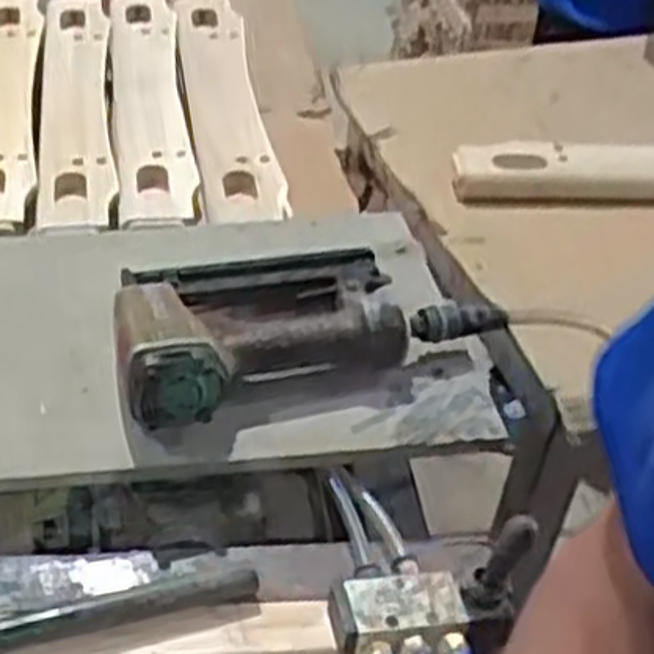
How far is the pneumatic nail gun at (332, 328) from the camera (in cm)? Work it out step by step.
Edge pixels: (115, 355), (505, 316)
Physical size ≈ 27.5 cm
Apparent size = √((505 − 115)² + (355 − 316)²) = 392 px
Focal length ≈ 1080 px
Depth = focal length × physical size / apparent size = 1080 × 27.5 / 392 = 75.8 cm
